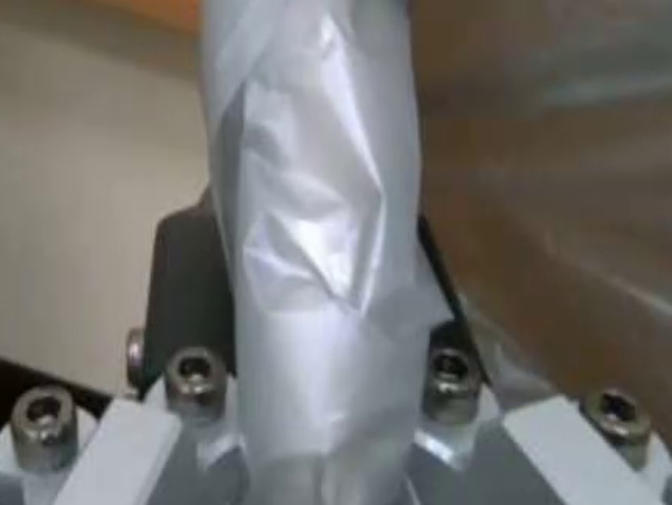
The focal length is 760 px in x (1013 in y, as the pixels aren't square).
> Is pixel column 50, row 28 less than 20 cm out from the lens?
no
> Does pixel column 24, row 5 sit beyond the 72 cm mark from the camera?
no
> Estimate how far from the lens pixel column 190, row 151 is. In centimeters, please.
around 32.8 cm
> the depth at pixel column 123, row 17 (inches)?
around 12.0 in
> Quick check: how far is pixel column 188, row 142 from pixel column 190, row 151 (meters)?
around 0.003 m
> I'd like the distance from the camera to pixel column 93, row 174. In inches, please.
around 12.9 in
